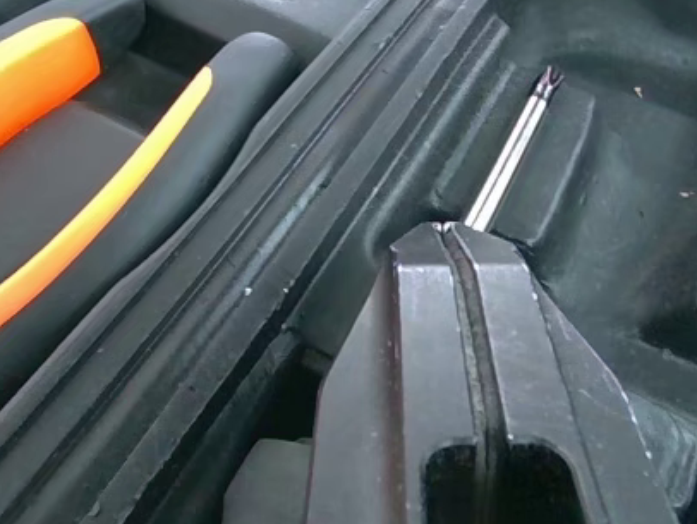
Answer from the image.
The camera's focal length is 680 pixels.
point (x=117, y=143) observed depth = 4.8 in
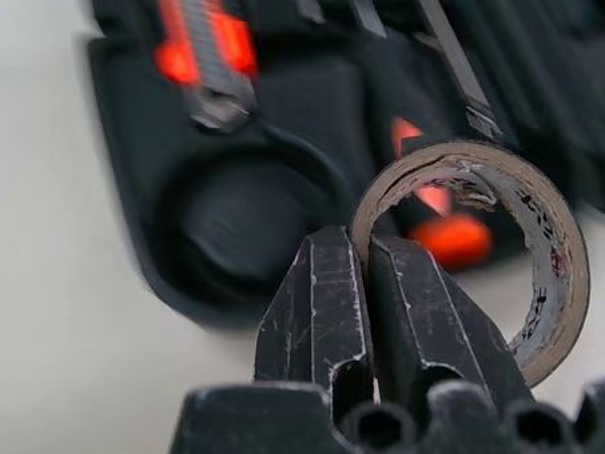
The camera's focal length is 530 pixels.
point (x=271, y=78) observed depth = 7.0 in
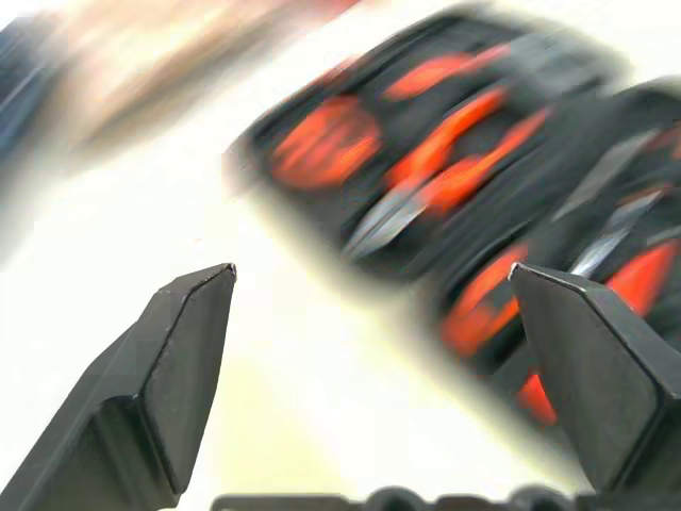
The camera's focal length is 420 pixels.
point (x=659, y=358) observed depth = 2.5 in
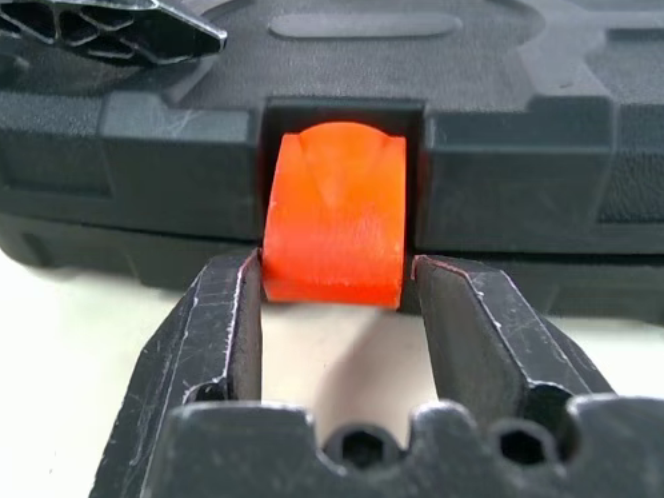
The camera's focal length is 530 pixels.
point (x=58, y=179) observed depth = 5.0 in
